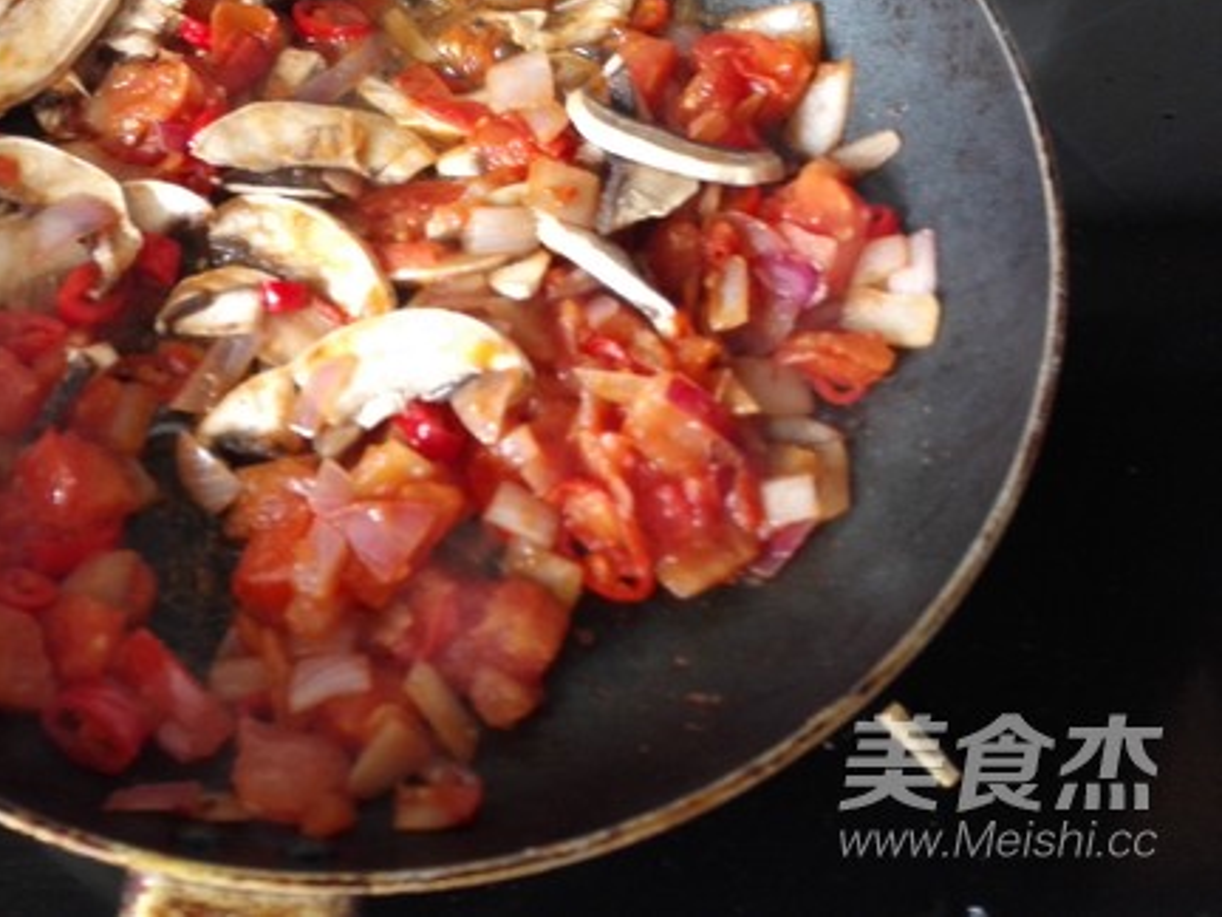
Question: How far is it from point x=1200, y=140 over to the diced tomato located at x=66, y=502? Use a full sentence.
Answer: In the real scene, point x=1200, y=140 and the diced tomato located at x=66, y=502 are separated by 9.3 inches, point to point.

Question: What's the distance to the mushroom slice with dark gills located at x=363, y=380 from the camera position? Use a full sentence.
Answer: From where the picture was taken, the mushroom slice with dark gills located at x=363, y=380 is about 16.8 inches away.

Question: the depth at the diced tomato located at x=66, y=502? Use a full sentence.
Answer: The camera is separated from the diced tomato located at x=66, y=502 by 16.3 inches.

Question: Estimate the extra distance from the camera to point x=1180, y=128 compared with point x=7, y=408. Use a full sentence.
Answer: The front-to-back separation from point x=7, y=408 back to point x=1180, y=128 is 2.7 inches.

